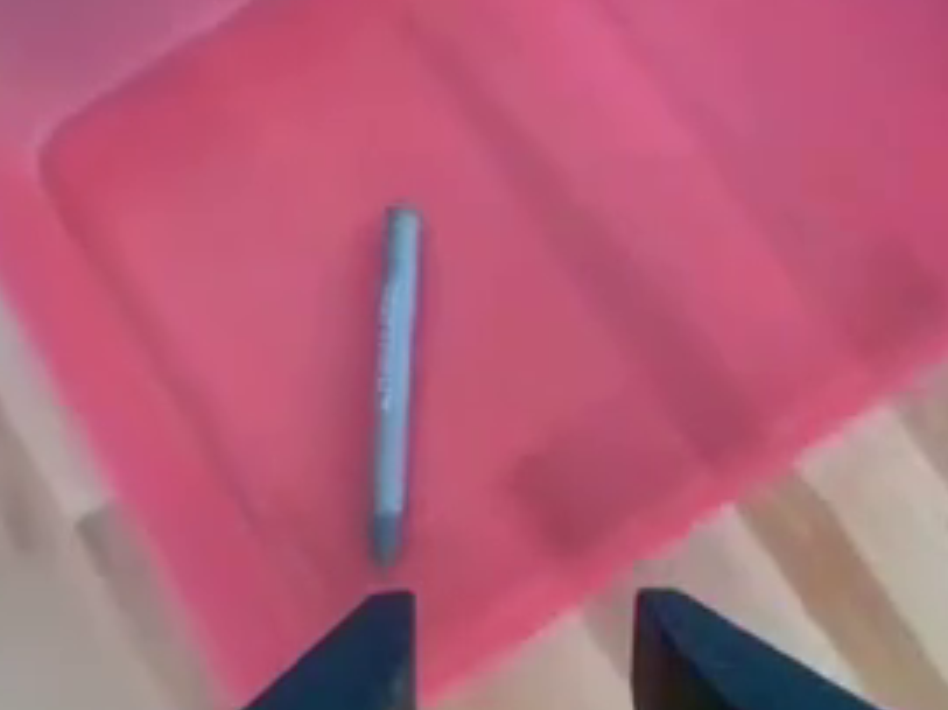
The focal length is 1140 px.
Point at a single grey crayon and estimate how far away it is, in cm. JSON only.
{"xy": [393, 382], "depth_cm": 26.7}
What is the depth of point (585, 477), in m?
0.27
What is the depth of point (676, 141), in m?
0.28
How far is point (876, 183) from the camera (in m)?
0.27
